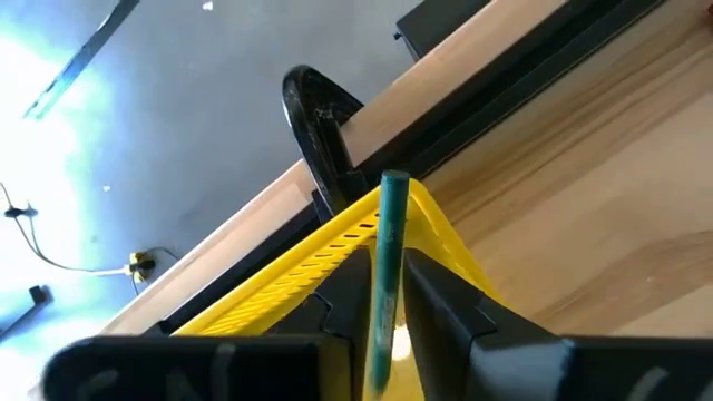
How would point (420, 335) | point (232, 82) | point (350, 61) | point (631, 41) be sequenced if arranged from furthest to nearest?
point (232, 82), point (350, 61), point (631, 41), point (420, 335)

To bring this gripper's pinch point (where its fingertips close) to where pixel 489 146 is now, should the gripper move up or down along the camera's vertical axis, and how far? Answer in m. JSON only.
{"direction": "up", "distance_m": 0.044}

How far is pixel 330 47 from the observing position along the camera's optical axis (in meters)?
1.06

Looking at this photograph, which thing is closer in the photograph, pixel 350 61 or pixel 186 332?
pixel 186 332

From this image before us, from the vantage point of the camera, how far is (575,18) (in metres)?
0.14

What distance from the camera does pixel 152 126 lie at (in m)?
1.30

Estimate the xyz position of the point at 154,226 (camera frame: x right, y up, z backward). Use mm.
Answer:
(-740, -83, -1299)

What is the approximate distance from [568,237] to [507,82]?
0.07m

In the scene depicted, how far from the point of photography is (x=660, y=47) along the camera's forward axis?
13.5 centimetres

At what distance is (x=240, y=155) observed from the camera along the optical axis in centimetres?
117.0

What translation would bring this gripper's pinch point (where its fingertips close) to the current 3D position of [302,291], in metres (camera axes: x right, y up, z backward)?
(-0.031, -0.013, -0.022)

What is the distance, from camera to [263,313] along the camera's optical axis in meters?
0.14

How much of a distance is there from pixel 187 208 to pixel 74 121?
69.7cm

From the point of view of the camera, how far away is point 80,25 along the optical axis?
145.7cm

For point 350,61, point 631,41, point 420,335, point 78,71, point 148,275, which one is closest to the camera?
point 420,335

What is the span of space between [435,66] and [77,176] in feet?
5.72

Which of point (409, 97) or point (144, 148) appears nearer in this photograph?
point (409, 97)

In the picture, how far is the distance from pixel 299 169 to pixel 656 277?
6.21 inches

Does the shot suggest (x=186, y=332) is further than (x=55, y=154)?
No

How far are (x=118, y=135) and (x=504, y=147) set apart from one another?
1576mm

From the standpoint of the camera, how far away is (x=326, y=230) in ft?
0.41

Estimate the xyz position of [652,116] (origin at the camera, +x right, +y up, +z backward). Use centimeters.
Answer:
(11.2, 3.3, -13.6)

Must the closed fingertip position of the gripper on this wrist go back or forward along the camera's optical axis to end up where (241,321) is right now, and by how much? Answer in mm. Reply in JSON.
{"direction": "forward", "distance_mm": 27}

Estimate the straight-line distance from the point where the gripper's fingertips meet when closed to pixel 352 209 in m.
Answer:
0.03

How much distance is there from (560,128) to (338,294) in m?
0.12

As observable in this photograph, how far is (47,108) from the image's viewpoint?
59.31 inches

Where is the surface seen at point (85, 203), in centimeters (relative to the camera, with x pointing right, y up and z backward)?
(-109.5, 0.2, -143.0)
